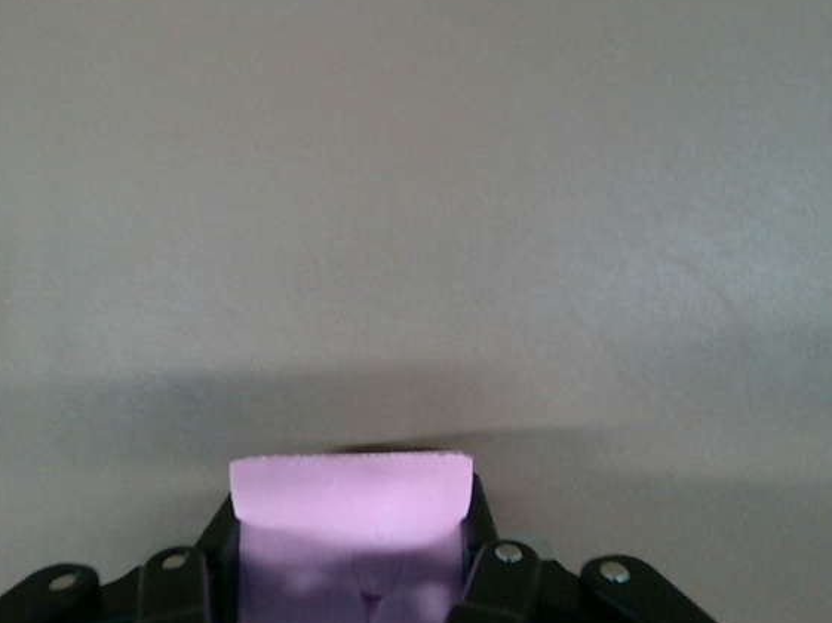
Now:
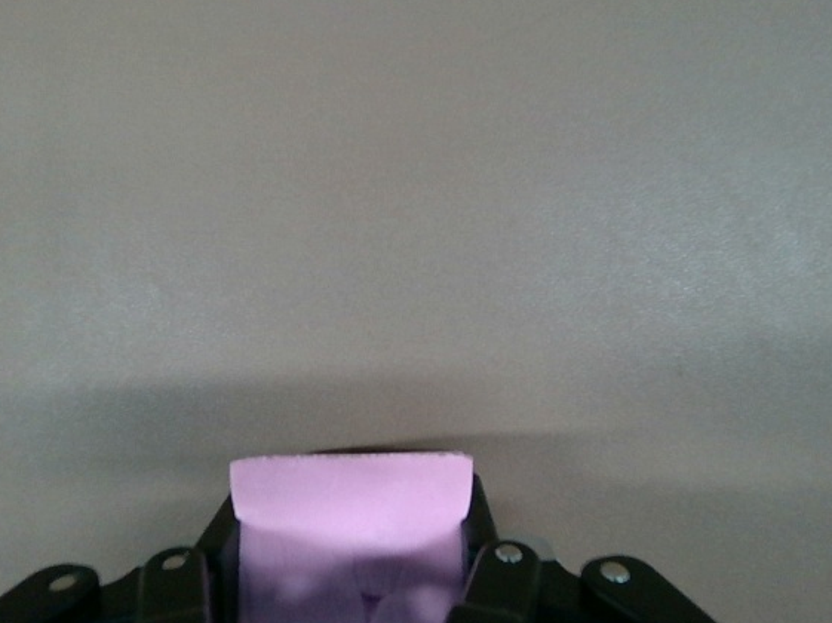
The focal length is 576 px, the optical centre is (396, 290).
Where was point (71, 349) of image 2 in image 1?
[89, 441]
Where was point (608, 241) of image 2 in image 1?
[603, 347]
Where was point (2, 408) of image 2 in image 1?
[24, 496]
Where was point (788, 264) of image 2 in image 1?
[782, 374]
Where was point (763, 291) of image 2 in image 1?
[756, 400]
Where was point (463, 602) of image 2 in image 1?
on the gripper
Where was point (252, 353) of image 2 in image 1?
[259, 450]
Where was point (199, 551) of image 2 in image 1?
on the gripper
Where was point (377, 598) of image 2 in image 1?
moved
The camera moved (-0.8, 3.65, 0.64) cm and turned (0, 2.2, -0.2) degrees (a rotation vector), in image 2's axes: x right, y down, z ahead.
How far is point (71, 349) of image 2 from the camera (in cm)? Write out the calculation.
Match in image 1: (89, 441)
Lens distortion: small
With the camera's turn undone = (89, 441) rotated by (0, -2.2, 0.2) degrees = (59, 443)
Disparity in y = 443 - 349 = 94 px
Pixels from centre = 443 - 290 = 153 px
Depth = (focal length × move down - pixels from centre × move ahead) / disparity = (576 × 3.65 - 153 × 0.64) / 94 = (2102.4 - 97.92) / 94 = 2004.48 / 94 = 21.3 cm
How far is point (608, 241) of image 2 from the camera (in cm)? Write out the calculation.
Match in image 1: (603, 347)
Lens distortion: small
With the camera's turn undone = (603, 347) rotated by (0, -2.2, 0.2) degrees = (578, 347)
Disparity in y = 347 - 241 = 106 px
Pixels from centre = 347 - 290 = 57 px
Depth = (focal length × move down - pixels from centre × move ahead) / disparity = (576 × 3.65 - 57 × 0.64) / 106 = (2102.4 - 36.48) / 106 = 2065.92 / 106 = 19.5 cm
